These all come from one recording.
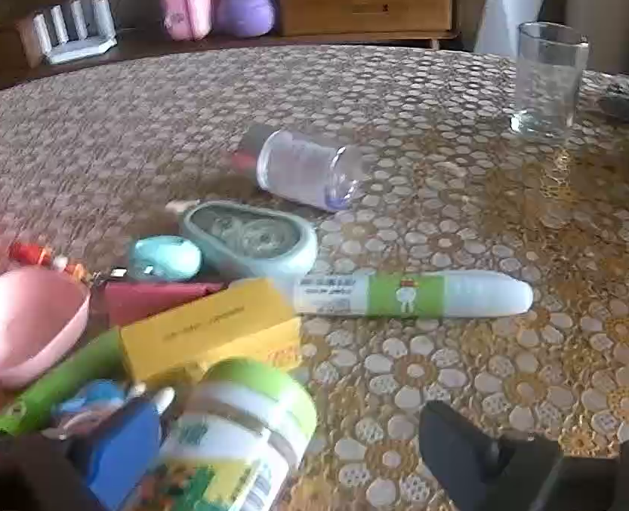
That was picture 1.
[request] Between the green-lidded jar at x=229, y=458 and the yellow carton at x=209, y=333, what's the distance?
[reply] 64 mm
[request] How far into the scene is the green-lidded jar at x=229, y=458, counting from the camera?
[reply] 164 mm
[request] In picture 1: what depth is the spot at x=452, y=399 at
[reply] 224 mm
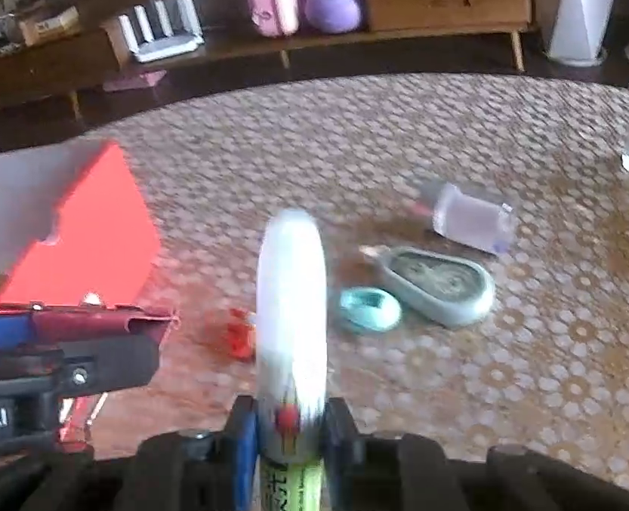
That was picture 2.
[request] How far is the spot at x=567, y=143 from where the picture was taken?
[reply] 482 mm
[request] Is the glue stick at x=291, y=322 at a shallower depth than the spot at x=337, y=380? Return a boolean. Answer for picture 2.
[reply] true
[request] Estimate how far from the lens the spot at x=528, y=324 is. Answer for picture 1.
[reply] 252 mm
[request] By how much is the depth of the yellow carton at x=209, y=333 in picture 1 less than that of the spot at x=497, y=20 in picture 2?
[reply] 1319 mm
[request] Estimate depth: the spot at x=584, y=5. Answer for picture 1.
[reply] 1461 mm
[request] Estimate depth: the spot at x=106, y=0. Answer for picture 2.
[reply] 1712 mm
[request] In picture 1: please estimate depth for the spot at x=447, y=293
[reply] 248 mm
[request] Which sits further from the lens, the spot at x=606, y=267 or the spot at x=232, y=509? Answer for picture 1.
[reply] the spot at x=606, y=267
